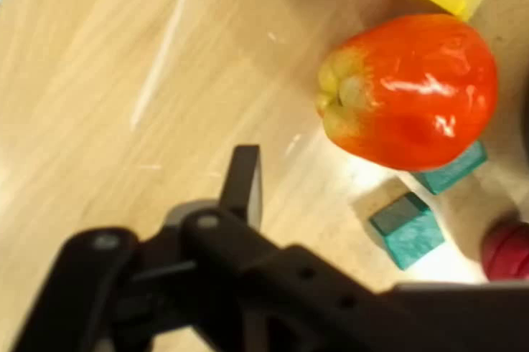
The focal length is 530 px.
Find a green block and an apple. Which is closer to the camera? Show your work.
Green block: pixel (405, 224), depth ≈ 31.5 cm
Apple: pixel (405, 102), depth ≈ 21.2 cm
Depths: 21.2 < 31.5
Closer: apple
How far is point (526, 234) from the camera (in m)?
0.355
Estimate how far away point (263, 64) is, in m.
0.270
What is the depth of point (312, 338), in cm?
7.9
